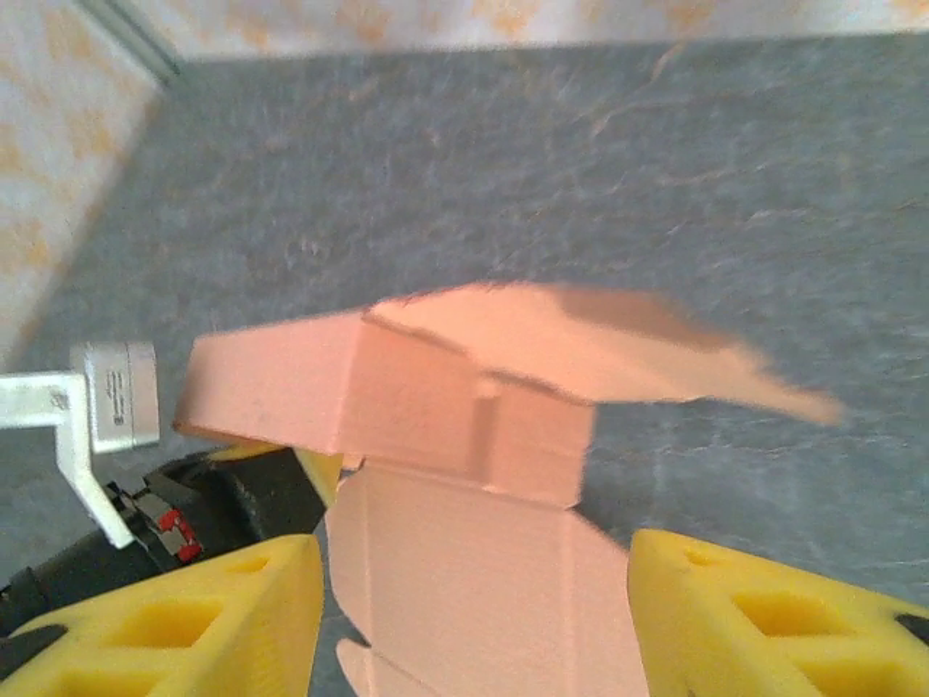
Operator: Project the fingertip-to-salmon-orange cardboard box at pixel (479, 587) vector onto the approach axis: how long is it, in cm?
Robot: approximately 11.3 centimetres
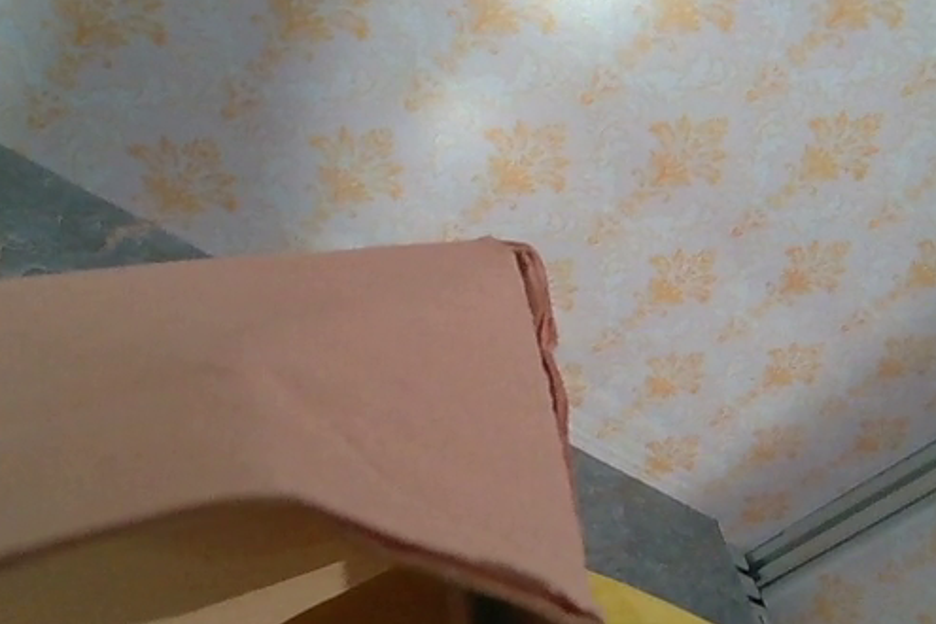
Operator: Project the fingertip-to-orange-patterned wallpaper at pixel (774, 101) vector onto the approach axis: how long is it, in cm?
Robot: approximately 35.8 centimetres
